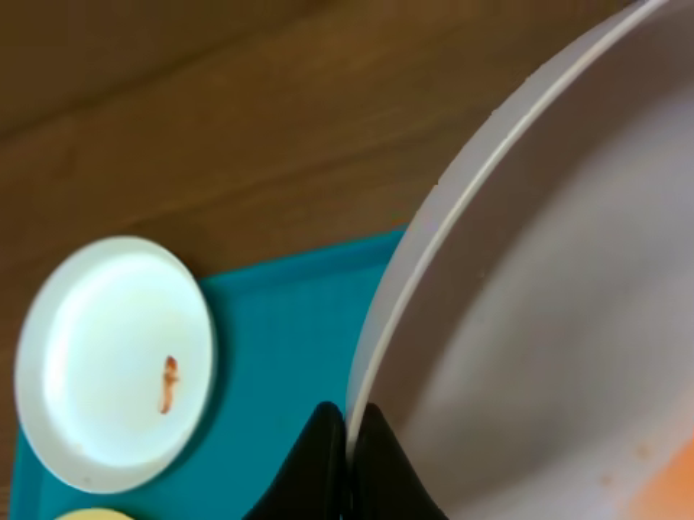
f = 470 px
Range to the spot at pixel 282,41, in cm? 42.8 cm, roughly.
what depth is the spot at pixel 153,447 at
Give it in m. 0.344 m from the camera.
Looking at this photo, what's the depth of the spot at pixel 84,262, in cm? It's roughly 38.1 cm from the lens.
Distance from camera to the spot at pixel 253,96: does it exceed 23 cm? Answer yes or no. Yes.
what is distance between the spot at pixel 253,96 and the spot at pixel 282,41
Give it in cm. Somewhere around 5.9 cm.
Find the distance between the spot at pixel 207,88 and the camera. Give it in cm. I'd estimate 44.4 cm.
